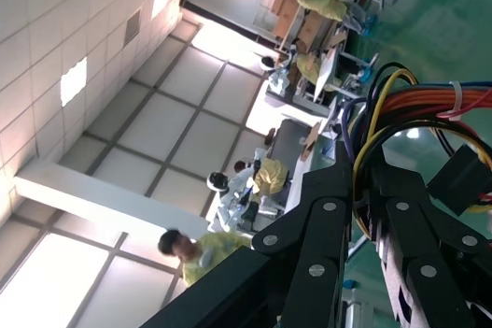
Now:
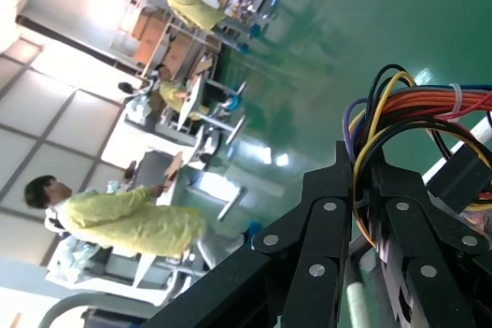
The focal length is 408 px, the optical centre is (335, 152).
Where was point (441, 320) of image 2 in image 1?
on the gripper
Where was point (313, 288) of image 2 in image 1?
on the gripper
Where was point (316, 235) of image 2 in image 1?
on the gripper
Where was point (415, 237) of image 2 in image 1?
on the gripper
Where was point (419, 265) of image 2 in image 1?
on the gripper
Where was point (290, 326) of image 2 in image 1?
on the gripper
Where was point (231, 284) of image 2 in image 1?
on the gripper
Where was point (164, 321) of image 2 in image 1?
on the gripper
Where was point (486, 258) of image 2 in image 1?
on the gripper
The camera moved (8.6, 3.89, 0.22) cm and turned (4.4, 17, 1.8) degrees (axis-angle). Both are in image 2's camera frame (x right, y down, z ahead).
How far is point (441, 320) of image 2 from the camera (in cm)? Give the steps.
Match in image 1: it moves with the camera, so can't triangulate
Depth ≈ 8.0 cm
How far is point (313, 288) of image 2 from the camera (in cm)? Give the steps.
Match in image 1: it moves with the camera, so can't triangulate
Depth ≈ 8.9 cm
